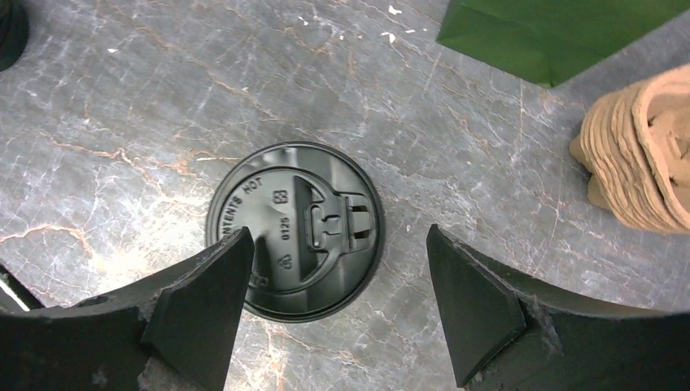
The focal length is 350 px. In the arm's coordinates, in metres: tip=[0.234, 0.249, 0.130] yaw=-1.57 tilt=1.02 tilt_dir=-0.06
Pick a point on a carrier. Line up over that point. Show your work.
Carrier: at (643, 147)
Where the gripper would land: (324, 239)
Gap right in the image ≈ 0.192 m
Gap up in the image ≈ 0.057 m
Image right, in the arm's axes = (cos(yaw), sin(yaw)) = (cos(-1.57), sin(-1.57)) = (0.001, -1.000)
Image up, in the arm's axes = (-sin(yaw), cos(yaw)) = (1.000, 0.001)
Move = gap right · image right + gap up · image up = 0.192 · (0.001, -1.000) + 0.057 · (1.000, 0.001) = (0.057, -0.192) m
New position = tip + move = (0.234, 0.249) + (0.057, -0.192) = (0.291, 0.057) m
Length of the move = √(0.057² + (-0.192)²) = 0.200 m
Already lined up (within 0.02 m)? 0.200 ≥ 0.02, so no
